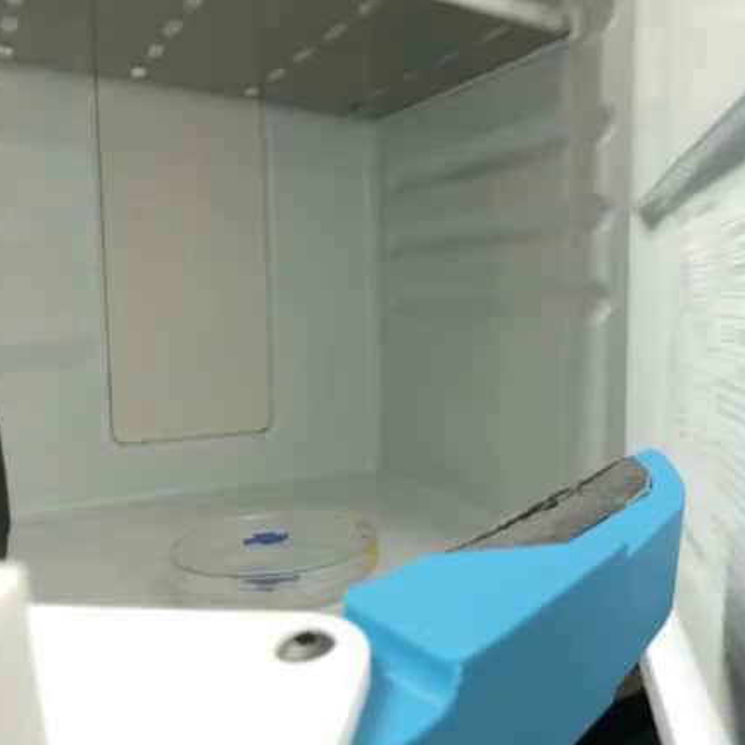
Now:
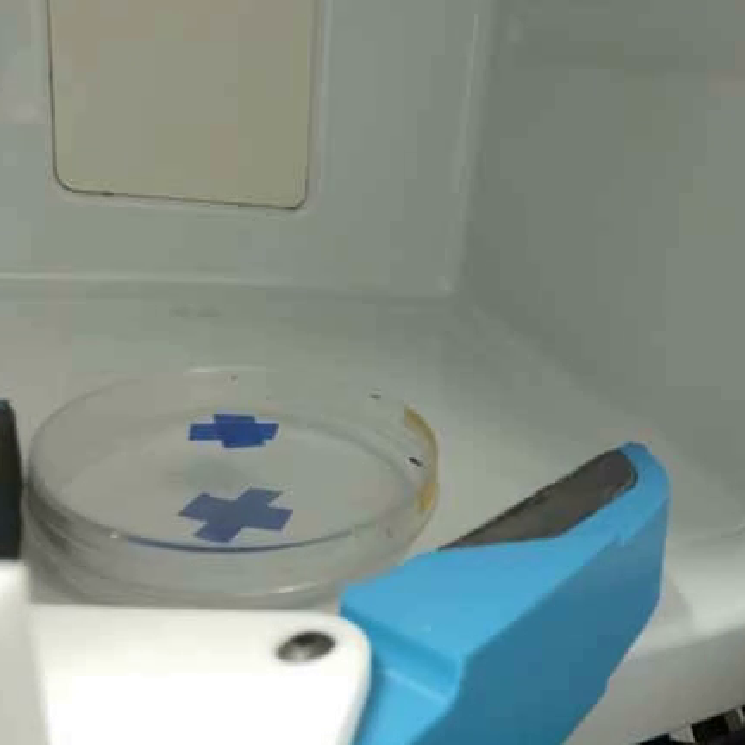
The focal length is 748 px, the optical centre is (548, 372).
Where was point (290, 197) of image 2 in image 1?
[261, 423]
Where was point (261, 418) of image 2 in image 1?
[276, 538]
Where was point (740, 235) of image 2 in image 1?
[527, 393]
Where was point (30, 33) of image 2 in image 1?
[95, 352]
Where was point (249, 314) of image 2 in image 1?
[244, 502]
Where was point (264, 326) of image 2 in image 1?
[256, 507]
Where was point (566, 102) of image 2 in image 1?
[431, 335]
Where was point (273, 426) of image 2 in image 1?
[283, 541]
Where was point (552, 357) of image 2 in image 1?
[449, 490]
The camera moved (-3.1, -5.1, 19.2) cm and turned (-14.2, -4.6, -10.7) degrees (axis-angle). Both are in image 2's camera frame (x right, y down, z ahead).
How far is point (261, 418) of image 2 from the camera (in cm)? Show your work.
Same point in image 1: (276, 538)
Lens distortion: small
With the camera's turn undone = (276, 538) rotated by (14.2, 4.6, 10.7) degrees = (338, 304)
Shift in y = 304 − 418 = -114 px
Pixels from centre = 304 − 372 = -68 px
Depth = (focal length × move down − pixels from centre × move ahead) ÷ shift = (748 × (-5.1) − (-68) × 19.2) ÷ (-114) = (-3814.8 − (-1305.6)) ÷ (-114) = -2509.2 ÷ (-114) = 22.0 cm
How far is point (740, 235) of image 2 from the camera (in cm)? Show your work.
Same point in image 1: (527, 393)
Lens distortion: small
With the camera's turn undone = (527, 393) rotated by (14.2, 4.6, 10.7) degrees = (601, 207)
Shift in x = 601 − 740 = -139 px
Pixels from centre = 601 − 548 = 53 px
Depth = (focal length × move right − pixels from centre × move ahead) ÷ shift = (748 × (-3.1) − 53 × 19.2) ÷ (-139) = (-2318.8 − 1017.6) ÷ (-139) = -3336.4 ÷ (-139) = 24.0 cm
